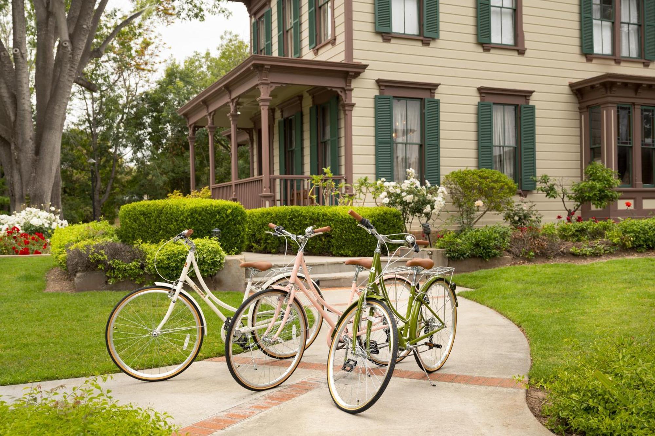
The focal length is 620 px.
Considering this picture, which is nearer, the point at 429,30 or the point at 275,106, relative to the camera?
the point at 429,30

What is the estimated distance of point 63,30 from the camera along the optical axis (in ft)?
56.4

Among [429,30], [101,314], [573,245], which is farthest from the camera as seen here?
[429,30]

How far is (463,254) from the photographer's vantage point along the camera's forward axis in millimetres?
11750

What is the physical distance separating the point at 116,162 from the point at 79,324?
32.3m

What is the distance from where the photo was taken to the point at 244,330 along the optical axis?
4.79 meters

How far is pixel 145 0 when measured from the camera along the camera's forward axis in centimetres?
2338

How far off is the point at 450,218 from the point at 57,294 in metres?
8.69

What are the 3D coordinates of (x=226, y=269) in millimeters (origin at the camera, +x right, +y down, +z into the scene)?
(-1514, 773, 9352)

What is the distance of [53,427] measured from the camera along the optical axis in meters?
2.99

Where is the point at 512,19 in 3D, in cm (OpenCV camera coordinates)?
(476, -510, 1599)

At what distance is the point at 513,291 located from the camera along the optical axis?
8961 millimetres

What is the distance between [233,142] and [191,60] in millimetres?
24761

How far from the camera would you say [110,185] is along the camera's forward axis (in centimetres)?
3616

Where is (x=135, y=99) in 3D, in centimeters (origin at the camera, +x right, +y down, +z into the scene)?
(-1065, -656, 3450)

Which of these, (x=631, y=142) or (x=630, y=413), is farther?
(x=631, y=142)

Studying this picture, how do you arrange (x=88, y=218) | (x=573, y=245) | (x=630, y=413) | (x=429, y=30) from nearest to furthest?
(x=630, y=413), (x=573, y=245), (x=429, y=30), (x=88, y=218)

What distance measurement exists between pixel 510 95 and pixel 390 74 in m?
3.44

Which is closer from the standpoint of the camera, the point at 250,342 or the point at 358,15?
the point at 250,342

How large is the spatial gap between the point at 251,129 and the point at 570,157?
396 inches

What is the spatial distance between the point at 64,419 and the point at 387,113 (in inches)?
477

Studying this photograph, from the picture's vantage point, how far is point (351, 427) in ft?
13.0

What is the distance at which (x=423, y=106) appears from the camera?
14.8m
